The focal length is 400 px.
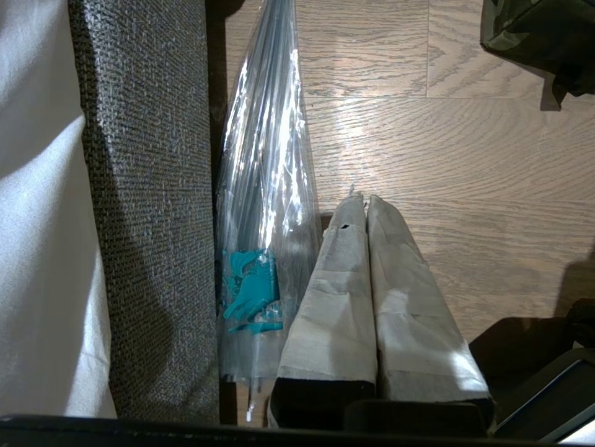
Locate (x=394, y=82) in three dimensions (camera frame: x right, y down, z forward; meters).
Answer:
(0.126, -0.184, 0.519)

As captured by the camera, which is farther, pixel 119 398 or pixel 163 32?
pixel 163 32

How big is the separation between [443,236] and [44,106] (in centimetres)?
46.3

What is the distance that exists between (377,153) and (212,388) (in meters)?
0.346

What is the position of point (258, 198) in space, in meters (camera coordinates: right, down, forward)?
(-0.046, -0.029, 0.476)

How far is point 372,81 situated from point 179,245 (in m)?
0.335

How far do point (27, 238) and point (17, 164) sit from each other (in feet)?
0.107

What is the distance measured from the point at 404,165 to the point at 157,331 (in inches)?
14.42

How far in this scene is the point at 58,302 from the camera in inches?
7.71

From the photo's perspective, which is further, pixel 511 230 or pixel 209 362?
pixel 511 230

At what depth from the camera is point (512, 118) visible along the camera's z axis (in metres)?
0.507

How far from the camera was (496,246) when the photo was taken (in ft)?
1.721

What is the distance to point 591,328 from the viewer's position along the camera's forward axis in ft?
1.509

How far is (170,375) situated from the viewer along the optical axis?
32.6cm

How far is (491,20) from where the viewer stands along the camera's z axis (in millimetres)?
487

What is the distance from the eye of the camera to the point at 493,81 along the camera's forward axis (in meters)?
0.506

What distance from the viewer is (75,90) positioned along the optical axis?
0.741ft

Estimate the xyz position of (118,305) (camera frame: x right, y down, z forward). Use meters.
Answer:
(-0.111, 0.051, 0.256)

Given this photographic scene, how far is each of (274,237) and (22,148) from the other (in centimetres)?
30.3

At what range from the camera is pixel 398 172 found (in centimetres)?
52.8

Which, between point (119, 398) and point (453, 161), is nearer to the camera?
point (119, 398)

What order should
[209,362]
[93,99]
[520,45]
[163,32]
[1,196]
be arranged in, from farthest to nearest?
[520,45] → [209,362] → [163,32] → [93,99] → [1,196]

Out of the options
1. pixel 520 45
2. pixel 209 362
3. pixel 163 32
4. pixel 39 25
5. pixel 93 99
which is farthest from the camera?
pixel 520 45
